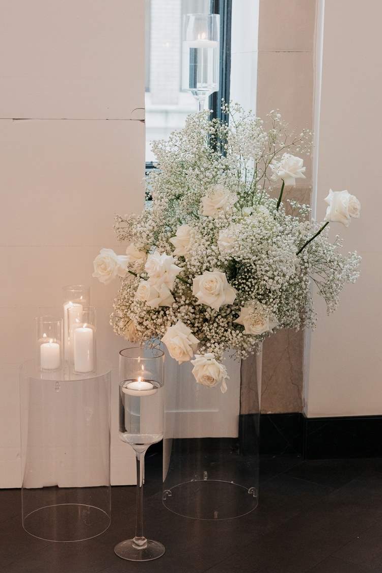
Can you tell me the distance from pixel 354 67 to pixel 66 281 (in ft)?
3.69

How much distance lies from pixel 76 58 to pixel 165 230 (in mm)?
573

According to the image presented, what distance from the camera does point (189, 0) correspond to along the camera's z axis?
8.48 ft

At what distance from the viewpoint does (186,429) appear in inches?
77.9

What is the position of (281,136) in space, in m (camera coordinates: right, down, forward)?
(0.30, -0.49, 2.32)

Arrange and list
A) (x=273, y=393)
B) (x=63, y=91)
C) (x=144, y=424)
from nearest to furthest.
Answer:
(x=144, y=424)
(x=63, y=91)
(x=273, y=393)

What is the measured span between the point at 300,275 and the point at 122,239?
510 millimetres

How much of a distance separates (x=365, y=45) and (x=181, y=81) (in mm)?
710

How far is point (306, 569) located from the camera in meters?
1.75

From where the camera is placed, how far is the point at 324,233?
6.79ft

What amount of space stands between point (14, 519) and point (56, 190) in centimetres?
95

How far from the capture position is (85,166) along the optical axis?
2.10 m

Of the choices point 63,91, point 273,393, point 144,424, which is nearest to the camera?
point 144,424

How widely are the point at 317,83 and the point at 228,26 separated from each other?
47cm

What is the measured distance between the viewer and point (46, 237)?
83.3 inches

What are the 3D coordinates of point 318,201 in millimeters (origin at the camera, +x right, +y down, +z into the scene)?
(413, -274, 2298)

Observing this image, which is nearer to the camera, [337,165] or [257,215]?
[257,215]

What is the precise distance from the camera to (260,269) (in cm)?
178

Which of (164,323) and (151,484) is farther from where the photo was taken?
(151,484)

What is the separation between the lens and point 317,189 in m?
2.29

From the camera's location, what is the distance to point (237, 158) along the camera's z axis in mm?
1991

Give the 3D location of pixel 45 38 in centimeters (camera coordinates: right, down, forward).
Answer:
(-42, -71, 202)
